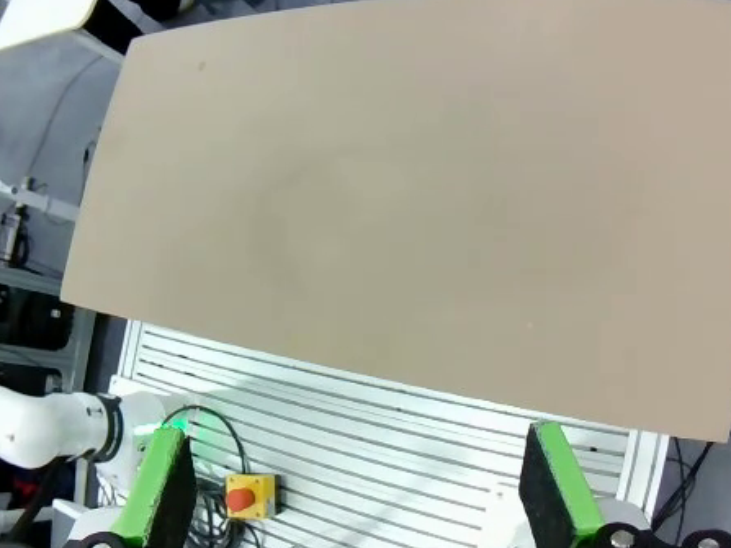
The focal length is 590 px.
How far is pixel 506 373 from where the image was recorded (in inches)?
28.37

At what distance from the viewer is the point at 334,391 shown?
0.969 metres

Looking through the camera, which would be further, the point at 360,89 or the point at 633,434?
the point at 360,89

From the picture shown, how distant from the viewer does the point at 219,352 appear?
108.5cm

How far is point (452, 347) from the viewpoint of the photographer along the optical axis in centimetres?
75.7

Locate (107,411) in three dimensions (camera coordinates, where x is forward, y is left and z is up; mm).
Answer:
(982, 467, -249)

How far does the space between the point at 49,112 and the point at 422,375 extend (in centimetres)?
309.7

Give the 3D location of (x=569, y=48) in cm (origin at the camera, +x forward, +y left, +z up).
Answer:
(76.3, -29.1, 31.8)

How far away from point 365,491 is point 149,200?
0.650 meters

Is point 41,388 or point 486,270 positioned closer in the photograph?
point 486,270

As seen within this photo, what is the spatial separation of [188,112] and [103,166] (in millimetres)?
240

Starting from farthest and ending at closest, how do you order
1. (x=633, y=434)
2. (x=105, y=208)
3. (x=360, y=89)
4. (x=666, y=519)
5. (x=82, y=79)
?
(x=82, y=79)
(x=666, y=519)
(x=105, y=208)
(x=360, y=89)
(x=633, y=434)

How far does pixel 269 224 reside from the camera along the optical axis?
0.918m

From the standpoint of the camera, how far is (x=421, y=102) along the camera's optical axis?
2.772ft

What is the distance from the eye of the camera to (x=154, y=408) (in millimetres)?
1088

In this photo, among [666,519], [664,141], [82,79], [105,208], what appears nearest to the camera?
[664,141]

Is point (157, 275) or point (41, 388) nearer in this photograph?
point (157, 275)

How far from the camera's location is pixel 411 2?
0.890 m

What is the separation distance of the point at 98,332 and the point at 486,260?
210.7 cm

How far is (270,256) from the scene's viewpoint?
0.907m

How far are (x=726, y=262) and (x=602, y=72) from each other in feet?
0.998

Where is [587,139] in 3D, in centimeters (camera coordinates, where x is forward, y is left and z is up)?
(73.0, -29.4, 17.6)

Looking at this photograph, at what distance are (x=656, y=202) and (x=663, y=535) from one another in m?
1.055
